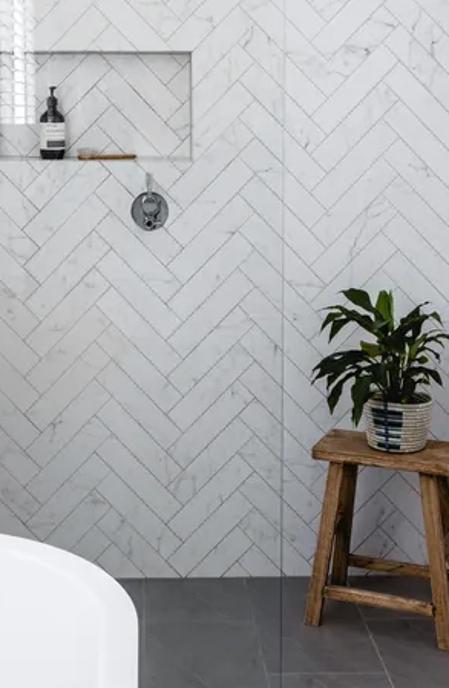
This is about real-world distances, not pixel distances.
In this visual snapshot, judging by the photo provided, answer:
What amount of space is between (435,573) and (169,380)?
1.03 metres

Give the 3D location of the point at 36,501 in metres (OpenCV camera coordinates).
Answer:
(-0.39, 0.32, 2.44)

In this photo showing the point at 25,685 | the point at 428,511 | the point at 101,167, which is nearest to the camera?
the point at 25,685

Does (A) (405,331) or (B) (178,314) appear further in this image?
(A) (405,331)

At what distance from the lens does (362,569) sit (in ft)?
10.8

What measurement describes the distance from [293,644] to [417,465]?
1.87 feet

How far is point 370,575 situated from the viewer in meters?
3.44

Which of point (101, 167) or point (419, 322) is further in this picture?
point (419, 322)

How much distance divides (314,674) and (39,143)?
152 cm

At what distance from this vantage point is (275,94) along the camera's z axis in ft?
7.85

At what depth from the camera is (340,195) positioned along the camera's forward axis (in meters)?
3.31

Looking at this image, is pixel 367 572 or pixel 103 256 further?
pixel 367 572

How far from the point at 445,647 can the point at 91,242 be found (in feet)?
4.85

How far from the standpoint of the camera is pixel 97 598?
186 centimetres

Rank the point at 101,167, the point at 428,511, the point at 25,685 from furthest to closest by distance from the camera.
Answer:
1. the point at 428,511
2. the point at 101,167
3. the point at 25,685

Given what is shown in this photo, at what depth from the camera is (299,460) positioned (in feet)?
10.9

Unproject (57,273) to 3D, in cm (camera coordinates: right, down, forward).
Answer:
(-34, -14, 233)

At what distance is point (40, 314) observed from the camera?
2.33 meters

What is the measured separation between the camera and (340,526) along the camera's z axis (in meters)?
3.22

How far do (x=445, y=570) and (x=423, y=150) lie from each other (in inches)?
45.9

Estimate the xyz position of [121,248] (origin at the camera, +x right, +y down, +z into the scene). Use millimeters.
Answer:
(-212, -197, 2343)

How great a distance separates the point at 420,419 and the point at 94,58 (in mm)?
1371

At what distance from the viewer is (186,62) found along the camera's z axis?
2.23 metres
